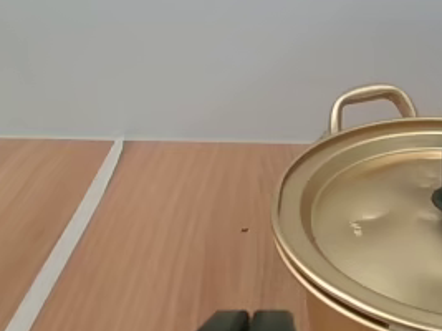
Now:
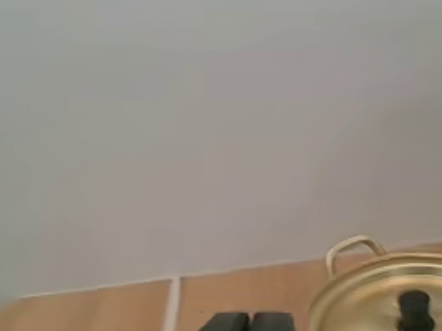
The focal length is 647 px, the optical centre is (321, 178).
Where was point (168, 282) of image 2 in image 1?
[108, 143]
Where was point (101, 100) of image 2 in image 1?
out of view
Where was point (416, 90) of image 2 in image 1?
out of view
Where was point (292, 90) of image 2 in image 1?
out of view
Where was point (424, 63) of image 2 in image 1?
out of view
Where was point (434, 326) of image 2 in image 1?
out of view
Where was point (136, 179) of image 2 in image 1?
out of view
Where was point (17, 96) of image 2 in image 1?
out of view
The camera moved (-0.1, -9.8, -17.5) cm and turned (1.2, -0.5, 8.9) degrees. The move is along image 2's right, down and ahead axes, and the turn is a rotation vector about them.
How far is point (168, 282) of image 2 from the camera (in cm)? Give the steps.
In image 1: (108, 143)
Lens distortion: small
Corrected for the turn = (108, 143) rotated by (-1.2, 0.5, -8.9) degrees = (113, 189)
Disparity in y = 189 − 282 = -93 px
Pixels from centre = 189 − 178 = 11 px
Depth = (focal length × move down − pixels from centre × move ahead) / disparity = (647 × (-9.8) − 11 × (-17.5)) / (-93) = (-6340.6 − (-192.5)) / (-93) = -6148.1 / (-93) = 66.1 cm
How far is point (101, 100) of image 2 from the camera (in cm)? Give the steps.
In image 1: out of view, so can't triangulate
Depth by eye ≈ 56.8 cm
